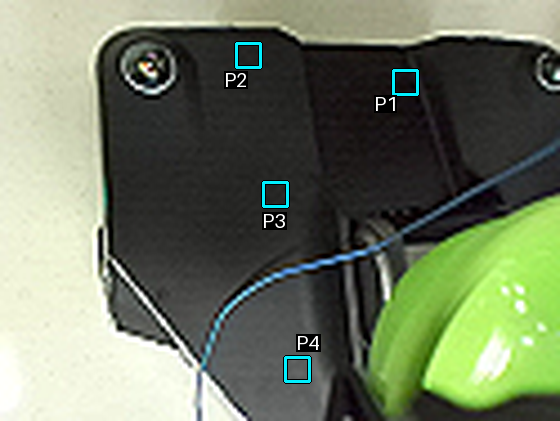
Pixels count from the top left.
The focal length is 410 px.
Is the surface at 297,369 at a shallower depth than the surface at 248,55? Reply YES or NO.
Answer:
YES
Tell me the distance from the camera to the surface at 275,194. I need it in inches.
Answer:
16.8 inches
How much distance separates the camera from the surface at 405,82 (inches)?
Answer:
21.6 inches
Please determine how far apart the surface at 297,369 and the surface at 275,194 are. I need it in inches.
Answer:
6.9 inches
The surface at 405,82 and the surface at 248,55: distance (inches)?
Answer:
8.9 inches
